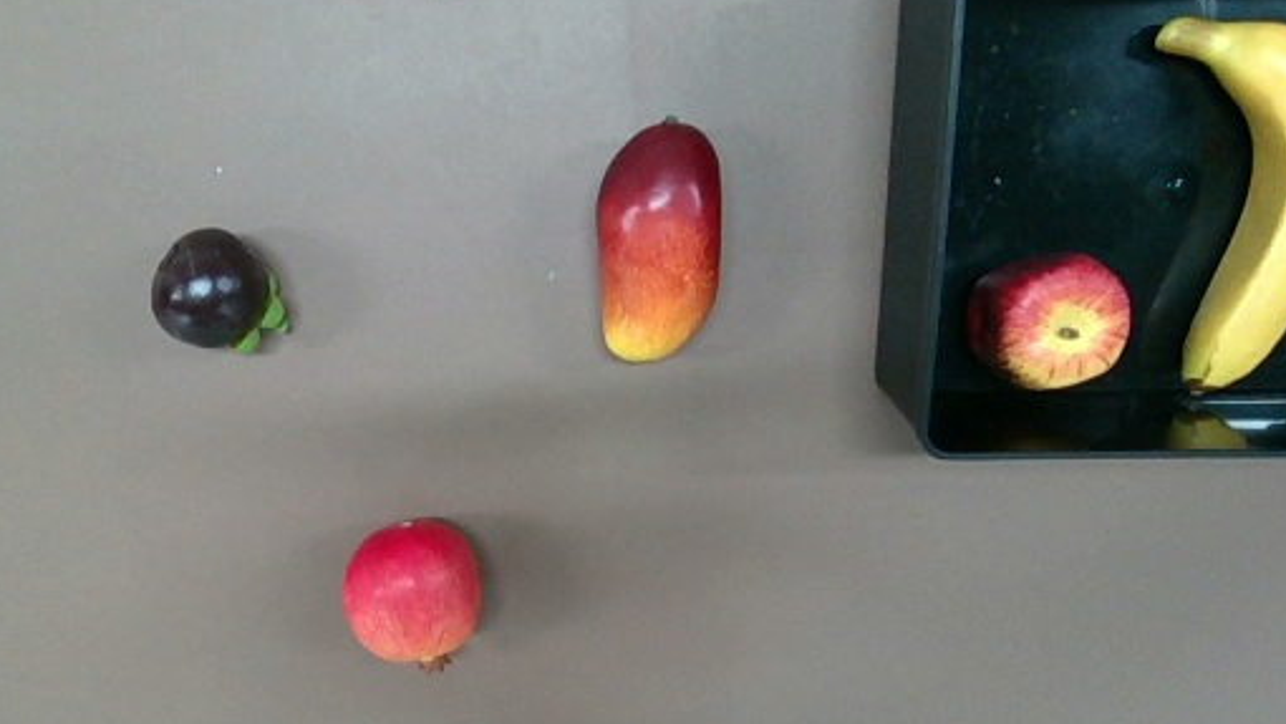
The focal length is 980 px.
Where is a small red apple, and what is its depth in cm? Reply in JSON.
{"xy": [1050, 314], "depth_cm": 47.5}
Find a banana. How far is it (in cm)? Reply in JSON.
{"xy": [1257, 288], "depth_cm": 49.5}
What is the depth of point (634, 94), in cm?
51.2
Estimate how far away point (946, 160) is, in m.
0.429
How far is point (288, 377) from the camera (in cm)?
55.9
